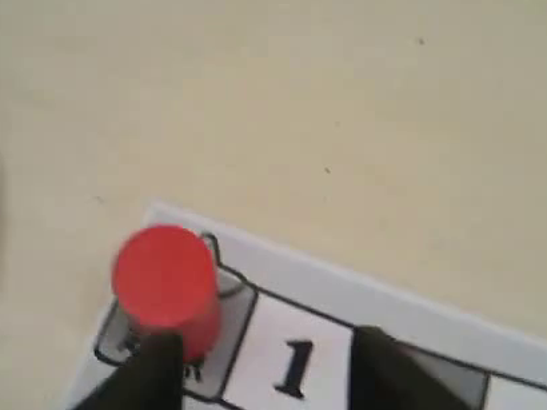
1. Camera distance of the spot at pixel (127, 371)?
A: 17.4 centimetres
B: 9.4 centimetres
B
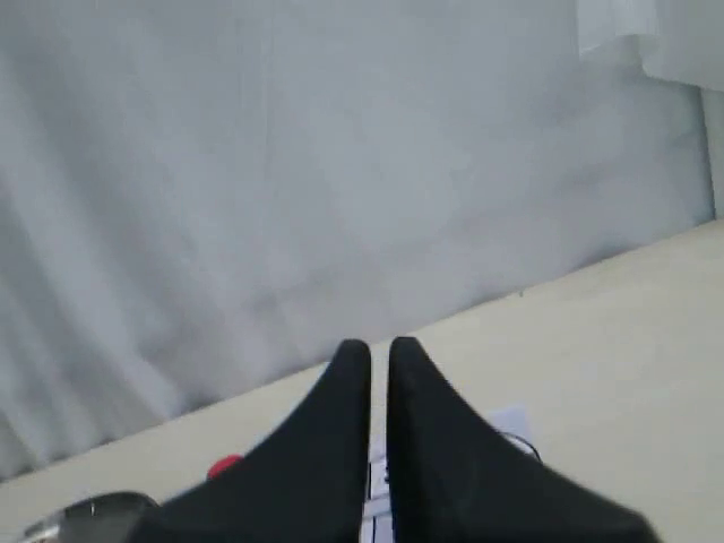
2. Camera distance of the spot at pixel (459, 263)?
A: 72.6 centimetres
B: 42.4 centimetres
A
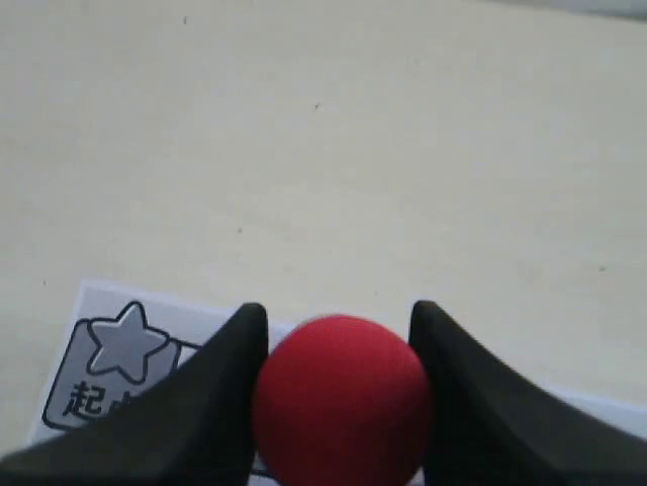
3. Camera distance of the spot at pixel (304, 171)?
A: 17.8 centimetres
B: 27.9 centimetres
B
